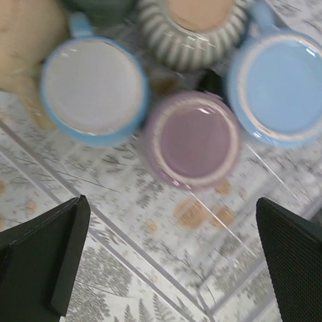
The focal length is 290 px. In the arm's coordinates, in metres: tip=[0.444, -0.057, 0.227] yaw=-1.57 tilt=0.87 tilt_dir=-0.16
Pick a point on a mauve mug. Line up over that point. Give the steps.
Mauve mug: at (192, 137)
Spot straight below the gripper: (142, 177)
Offset right in the image ≈ 0.031 m
Offset up in the image ≈ 0.038 m
Image right, in the arm's axes = (cos(yaw), sin(yaw)) = (cos(-1.57), sin(-1.57)) = (0.001, -1.000)
Image up, in the arm's axes = (-sin(yaw), cos(yaw)) = (1.000, 0.001)
Move = offset right × image right + offset up × image up = 0.031 × (0.001, -1.000) + 0.038 × (1.000, 0.001) = (0.038, -0.031) m
Goal = tip + move = (0.444, -0.057) + (0.038, -0.031) = (0.482, -0.088) m
Distance to move = √(0.038² + (-0.031)²) = 0.049 m
Lined up before moving (within 0.02 m)? 0.049 ≥ 0.02, so no
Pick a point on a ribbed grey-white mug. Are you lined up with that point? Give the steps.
Ribbed grey-white mug: at (194, 30)
Spot straight below the gripper: (142, 177)
Offset right in the image ≈ 0.034 m
Offset up in the image ≈ 0.129 m
Image right, in the arm's axes = (cos(yaw), sin(yaw)) = (cos(-1.57), sin(-1.57)) = (0.001, -1.000)
Image up, in the arm's axes = (-sin(yaw), cos(yaw)) = (1.000, 0.001)
Move = offset right × image right + offset up × image up = 0.034 × (0.001, -1.000) + 0.129 × (1.000, 0.001) = (0.129, -0.034) m
Goal = tip + move = (0.444, -0.057) + (0.129, -0.034) = (0.573, -0.091) m
Distance to move = √(0.129² + (-0.034)²) = 0.133 m
Lined up (within 0.02 m)? 0.133 ≥ 0.02, so no
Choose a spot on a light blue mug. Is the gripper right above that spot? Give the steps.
Light blue mug: at (283, 88)
Spot straight below the gripper: (142, 177)
Offset right in the image ≈ 0.110 m
Offset up in the image ≈ 0.082 m
Image right, in the arm's axes = (cos(yaw), sin(yaw)) = (cos(-1.57), sin(-1.57)) = (0.001, -1.000)
Image up, in the arm's axes = (-sin(yaw), cos(yaw)) = (1.000, 0.001)
Move = offset right × image right + offset up × image up = 0.110 × (0.001, -1.000) + 0.082 × (1.000, 0.001) = (0.082, -0.110) m
Goal = tip + move = (0.444, -0.057) + (0.082, -0.110) = (0.526, -0.167) m
Distance to move = √(0.082² + (-0.110)²) = 0.137 m
Lined up (within 0.02 m)? 0.137 ≥ 0.02, so no
